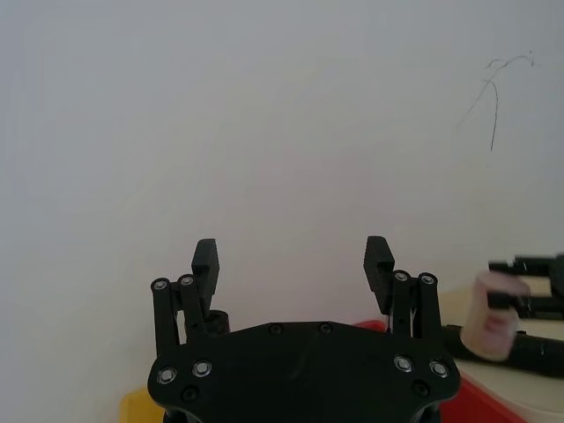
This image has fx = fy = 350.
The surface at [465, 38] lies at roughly 0.508 metres from the camera.
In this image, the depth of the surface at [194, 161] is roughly 0.393 metres.
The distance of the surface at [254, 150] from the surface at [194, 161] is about 0.073 metres.
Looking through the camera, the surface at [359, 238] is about 0.500 metres away.
